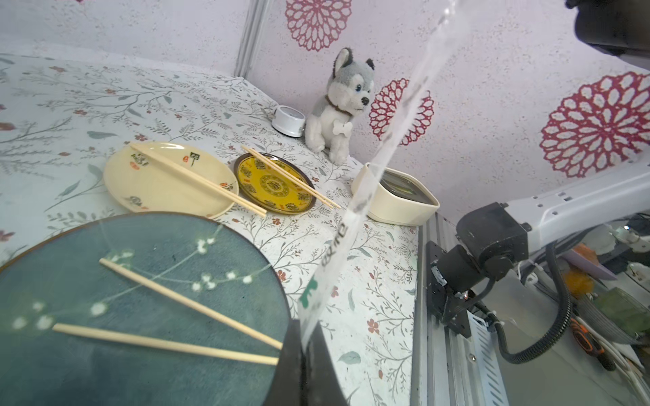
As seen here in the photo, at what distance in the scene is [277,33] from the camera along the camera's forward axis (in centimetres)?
70.8

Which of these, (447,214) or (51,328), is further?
(447,214)

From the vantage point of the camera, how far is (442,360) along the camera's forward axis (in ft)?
0.955

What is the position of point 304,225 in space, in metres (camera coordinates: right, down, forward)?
(-0.008, 0.037, 0.361)

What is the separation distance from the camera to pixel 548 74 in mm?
491

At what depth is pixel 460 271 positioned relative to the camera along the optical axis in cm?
36.2

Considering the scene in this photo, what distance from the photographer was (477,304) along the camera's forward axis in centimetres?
38.9

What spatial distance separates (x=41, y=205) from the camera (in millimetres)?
214

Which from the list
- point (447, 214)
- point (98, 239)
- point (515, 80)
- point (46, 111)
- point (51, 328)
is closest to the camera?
point (51, 328)

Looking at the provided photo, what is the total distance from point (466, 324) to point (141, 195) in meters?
0.477

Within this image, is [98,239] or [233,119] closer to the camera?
[98,239]

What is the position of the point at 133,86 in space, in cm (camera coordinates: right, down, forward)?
(-33.2, -20.3, 43.0)

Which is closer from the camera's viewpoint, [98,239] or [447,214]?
[98,239]

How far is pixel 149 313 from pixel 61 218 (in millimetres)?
129

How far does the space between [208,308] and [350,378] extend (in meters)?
0.154

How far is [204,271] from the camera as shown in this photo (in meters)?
0.224

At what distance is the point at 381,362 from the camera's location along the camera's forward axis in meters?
0.253

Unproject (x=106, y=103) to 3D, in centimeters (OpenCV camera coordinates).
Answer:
(-32.3, -14.7, 36.3)

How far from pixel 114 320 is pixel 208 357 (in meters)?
0.074

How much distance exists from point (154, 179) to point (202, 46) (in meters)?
0.536

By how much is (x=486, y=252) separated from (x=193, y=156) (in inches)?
17.45

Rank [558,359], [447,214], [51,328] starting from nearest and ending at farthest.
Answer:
[51,328], [558,359], [447,214]

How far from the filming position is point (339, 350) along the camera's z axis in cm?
24.1
